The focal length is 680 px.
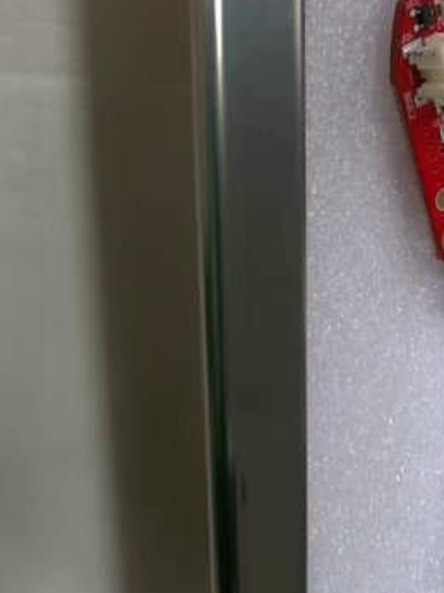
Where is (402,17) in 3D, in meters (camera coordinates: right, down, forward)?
(0.032, -0.049, 0.119)

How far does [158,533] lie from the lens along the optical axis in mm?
114

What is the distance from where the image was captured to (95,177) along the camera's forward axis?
0.333 ft

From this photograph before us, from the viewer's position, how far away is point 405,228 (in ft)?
0.429

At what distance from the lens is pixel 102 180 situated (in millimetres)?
102

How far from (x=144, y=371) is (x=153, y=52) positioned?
4.8 cm

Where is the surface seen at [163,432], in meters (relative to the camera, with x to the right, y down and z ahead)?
(-0.009, 0.022, 0.111)

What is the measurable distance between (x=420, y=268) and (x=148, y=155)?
0.061 meters

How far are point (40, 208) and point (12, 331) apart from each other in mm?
18

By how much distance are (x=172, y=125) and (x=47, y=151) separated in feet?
0.064

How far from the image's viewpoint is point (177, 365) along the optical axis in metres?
0.111

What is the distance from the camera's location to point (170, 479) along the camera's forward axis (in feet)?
0.372

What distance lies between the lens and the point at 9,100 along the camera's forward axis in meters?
0.095

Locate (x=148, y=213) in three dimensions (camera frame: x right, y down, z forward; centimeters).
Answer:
(-1.1, -1.3, 10.5)

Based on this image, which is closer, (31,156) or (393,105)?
(31,156)

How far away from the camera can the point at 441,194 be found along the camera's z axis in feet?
0.417

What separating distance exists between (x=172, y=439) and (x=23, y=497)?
0.025 meters

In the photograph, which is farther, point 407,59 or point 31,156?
point 407,59

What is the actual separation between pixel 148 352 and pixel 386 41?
7.0cm

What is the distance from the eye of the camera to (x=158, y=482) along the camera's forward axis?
4.42 inches
